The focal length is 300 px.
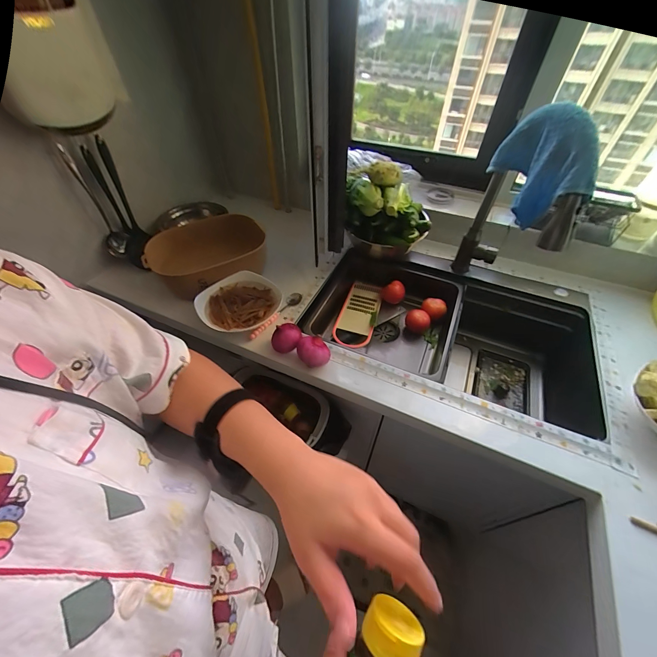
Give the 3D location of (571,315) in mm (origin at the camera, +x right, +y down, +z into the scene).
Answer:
(693, -38, 849)

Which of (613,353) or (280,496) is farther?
(613,353)

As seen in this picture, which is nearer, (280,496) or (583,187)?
(280,496)

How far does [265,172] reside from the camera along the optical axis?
111.5 cm

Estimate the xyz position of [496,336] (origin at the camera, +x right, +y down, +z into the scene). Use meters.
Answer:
(0.537, 0.026, 0.953)

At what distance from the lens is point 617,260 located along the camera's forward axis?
0.892 meters

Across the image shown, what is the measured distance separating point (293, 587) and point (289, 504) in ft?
3.524

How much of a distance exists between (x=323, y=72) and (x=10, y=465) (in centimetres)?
55.8

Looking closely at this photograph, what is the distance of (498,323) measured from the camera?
0.938 meters

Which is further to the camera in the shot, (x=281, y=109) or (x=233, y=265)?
(x=281, y=109)

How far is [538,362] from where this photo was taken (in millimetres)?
912

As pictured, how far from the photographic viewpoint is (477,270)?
92.8 centimetres

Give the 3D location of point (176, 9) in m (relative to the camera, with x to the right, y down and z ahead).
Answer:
(-0.478, -1.001, 0.934)

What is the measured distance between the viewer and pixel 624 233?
85.8 centimetres

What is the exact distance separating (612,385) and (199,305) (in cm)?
95.0

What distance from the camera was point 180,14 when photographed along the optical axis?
3.090 ft

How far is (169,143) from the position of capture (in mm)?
1191

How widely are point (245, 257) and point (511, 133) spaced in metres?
0.696

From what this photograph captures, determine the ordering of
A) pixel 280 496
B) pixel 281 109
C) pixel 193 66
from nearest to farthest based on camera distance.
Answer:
1. pixel 280 496
2. pixel 281 109
3. pixel 193 66

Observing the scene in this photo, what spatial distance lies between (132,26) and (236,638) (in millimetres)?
1578

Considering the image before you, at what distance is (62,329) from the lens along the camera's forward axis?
21.8 cm

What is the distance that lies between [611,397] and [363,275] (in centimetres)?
67.8

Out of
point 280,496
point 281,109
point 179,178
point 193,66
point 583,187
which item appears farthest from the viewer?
point 179,178
